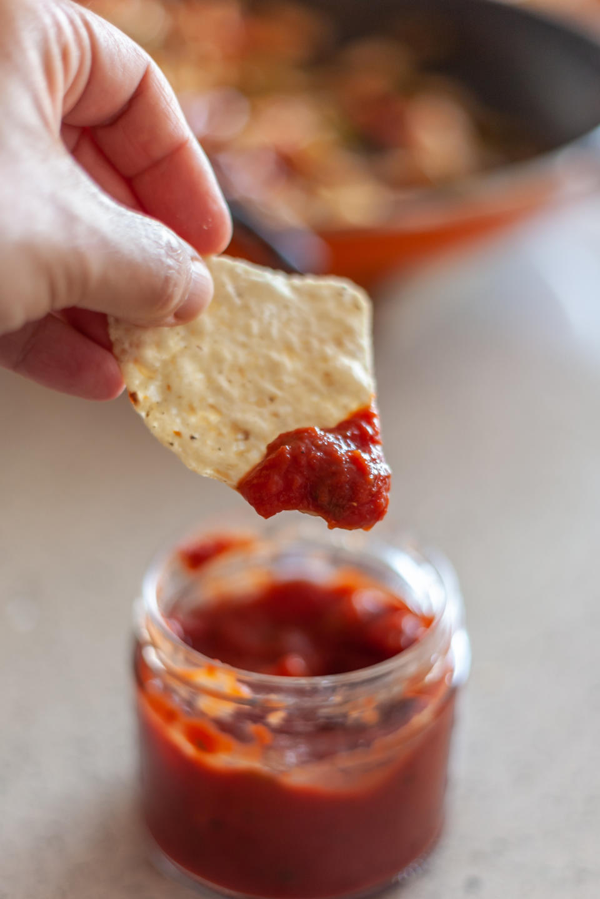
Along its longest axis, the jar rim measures 65 millimetres.
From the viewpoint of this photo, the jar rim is 302 millimetres away.
